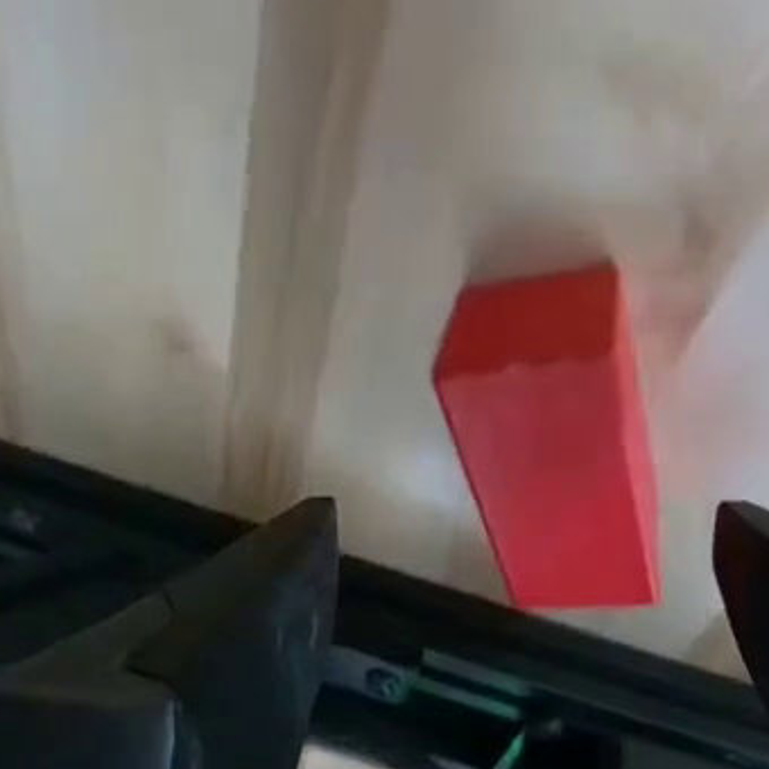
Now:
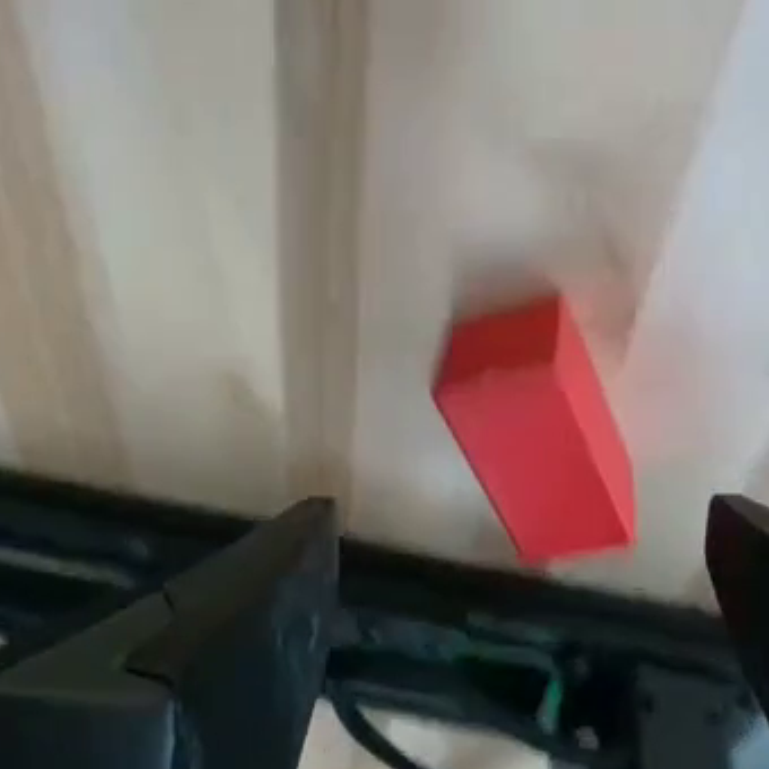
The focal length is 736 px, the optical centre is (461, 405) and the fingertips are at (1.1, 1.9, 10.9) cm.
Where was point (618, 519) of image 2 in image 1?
[645, 563]
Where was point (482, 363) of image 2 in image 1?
[502, 339]
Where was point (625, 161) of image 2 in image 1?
[736, 102]
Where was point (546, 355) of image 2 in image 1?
[586, 338]
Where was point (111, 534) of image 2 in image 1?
out of view
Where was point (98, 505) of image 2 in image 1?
out of view
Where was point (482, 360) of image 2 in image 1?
[502, 337]
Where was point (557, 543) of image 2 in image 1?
[564, 587]
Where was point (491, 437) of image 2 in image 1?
[503, 443]
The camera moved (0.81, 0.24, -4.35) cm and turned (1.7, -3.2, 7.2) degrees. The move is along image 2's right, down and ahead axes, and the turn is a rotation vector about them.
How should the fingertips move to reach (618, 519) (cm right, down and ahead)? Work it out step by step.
Match in image 1: (645, 563)
Lens distortion: small
With the camera's turn undone = (645, 563) rotated by (-1.7, 3.2, -7.2) degrees = (711, 561)
Parallax in x = 711 − 618 = 93 px
Pixels from centre = 711 − 461 = 250 px
Depth = (focal length × move right − pixels from centre × move ahead) / parallax = (736 × 0.81 − 250 × (-4.35)) / 93 = (596.16 − (-1087.5)) / 93 = 1683.66 / 93 = 18.1 cm
Right of the camera = (x − centre x) × depth / focal length = (618 − 461) × 18.1 / 736 = 3.9 cm
Down from the camera = (y − centre y) × depth / focal length = (519 − 405) × 18.1 / 736 = 2.8 cm
From the fingertips = (right, down, depth) − fingertips = (3.9, 2.8, 18.1) − (1.1, 1.9, 10.9) = (2.8, 0.9, 7.2) cm
Would the fingertips close on that exact spot? no
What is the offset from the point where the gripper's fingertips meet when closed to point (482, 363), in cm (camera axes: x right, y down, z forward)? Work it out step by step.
Match in image 1: (502, 339)
Lens distortion: small
With the camera's turn undone = (502, 339) rotated by (-1.7, 3.2, -7.2) degrees = (536, 353)
Parallax in x = 536 − 482 = 54 px
Pixels from centre = 536 − 461 = 75 px
Depth = (focal length × move right − pixels from centre × move ahead) / parallax = (736 × 0.81 − 75 × (-4.35)) / 54 = (596.16 − (-326.25)) / 54 = 922.41 / 54 = 17.1 cm
Right of the camera = (x − centre x) × depth / focal length = (482 − 461) × 17.1 / 736 = 0.5 cm
Down from the camera = (y − centre y) × depth / focal length = (363 − 405) × 17.1 / 736 = -1.0 cm
From the fingertips = (right, down, depth) − fingertips = (0.5, -1.0, 17.1) − (1.1, 1.9, 10.9) = (-0.6, -2.9, 6.2) cm
Would the fingertips close on that exact spot? no
